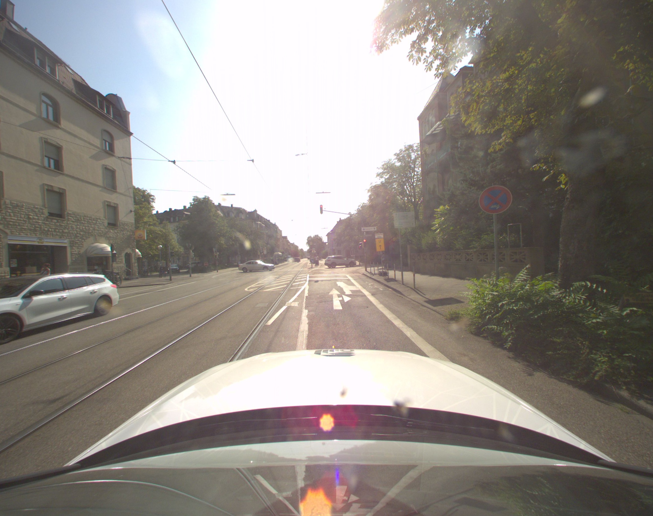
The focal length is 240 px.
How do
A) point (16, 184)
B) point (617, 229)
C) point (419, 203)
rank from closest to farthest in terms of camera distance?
point (617, 229), point (16, 184), point (419, 203)

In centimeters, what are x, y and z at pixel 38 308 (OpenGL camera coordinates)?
(-740, -130, -619)

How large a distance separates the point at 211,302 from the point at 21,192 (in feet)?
59.1

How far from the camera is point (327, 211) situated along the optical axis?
23828 millimetres

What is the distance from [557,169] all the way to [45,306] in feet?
37.8

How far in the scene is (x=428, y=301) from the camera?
8093 millimetres

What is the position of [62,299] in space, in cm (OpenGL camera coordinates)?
(-733, -115, -667)

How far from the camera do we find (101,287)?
8.09 metres

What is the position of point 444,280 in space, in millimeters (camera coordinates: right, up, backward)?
(5596, -1144, -12032)

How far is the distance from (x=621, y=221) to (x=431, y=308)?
4.60m

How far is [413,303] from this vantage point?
803 cm

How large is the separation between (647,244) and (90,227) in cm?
3123

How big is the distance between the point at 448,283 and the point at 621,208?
596cm

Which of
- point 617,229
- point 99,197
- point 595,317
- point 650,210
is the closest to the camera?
point 595,317

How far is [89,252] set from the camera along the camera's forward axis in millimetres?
20197

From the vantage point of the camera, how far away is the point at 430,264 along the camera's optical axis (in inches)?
617

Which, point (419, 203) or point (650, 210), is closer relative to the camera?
point (650, 210)

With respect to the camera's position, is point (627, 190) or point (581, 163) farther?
point (627, 190)

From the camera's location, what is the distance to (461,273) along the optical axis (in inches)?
492

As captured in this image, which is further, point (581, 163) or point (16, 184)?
point (16, 184)

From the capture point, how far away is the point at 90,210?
20739mm

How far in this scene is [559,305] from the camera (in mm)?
3552

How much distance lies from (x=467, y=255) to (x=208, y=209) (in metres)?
42.5
